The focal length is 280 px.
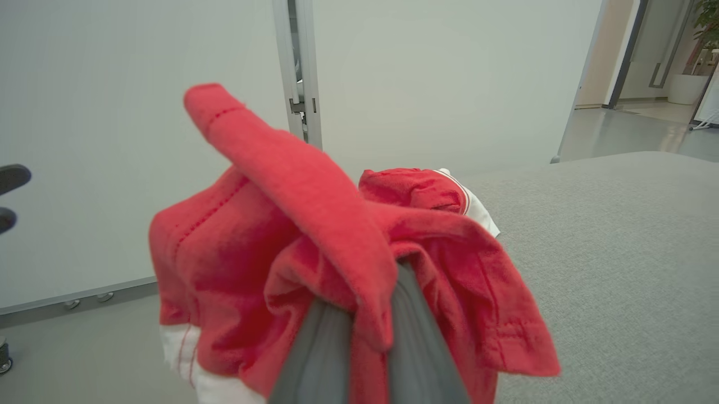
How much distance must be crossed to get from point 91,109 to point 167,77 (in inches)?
6.29

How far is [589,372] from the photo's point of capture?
0.677ft

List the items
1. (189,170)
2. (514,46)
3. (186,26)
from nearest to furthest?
(186,26), (189,170), (514,46)

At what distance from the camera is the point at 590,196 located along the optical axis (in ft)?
1.453

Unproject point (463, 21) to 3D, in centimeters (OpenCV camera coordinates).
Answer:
(26.2, -45.9, 68.7)

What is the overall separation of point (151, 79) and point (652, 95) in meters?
5.020

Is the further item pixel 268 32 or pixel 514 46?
pixel 514 46

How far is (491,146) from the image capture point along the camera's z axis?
35.52 inches

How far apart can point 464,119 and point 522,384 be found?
750mm

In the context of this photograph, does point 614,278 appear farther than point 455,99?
No

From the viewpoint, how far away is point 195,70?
0.554m

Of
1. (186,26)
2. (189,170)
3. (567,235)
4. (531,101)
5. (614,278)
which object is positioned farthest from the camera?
(531,101)

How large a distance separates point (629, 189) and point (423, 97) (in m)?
0.487

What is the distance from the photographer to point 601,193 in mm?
448

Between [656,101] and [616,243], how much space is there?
4.891m

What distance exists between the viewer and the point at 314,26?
1.940ft

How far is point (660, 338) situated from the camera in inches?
8.79

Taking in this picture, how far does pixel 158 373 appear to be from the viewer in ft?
1.808

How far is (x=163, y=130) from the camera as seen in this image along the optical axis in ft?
1.899

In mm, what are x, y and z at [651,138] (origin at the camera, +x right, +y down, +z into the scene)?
(2366, -513, 2131)

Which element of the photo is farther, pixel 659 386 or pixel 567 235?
pixel 567 235

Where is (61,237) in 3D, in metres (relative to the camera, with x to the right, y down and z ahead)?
(-0.683, 0.081, 0.591)

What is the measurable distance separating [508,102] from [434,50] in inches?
12.57
